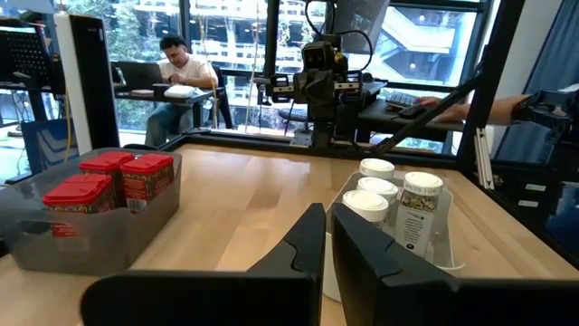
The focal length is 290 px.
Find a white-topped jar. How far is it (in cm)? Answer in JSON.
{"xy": [376, 167], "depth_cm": 38.4}
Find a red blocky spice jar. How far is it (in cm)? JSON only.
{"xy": [147, 172], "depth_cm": 38.7}
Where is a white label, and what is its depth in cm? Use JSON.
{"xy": [531, 186], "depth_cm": 71.7}
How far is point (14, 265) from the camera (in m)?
0.321
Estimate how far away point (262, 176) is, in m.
0.612
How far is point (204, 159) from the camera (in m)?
0.673
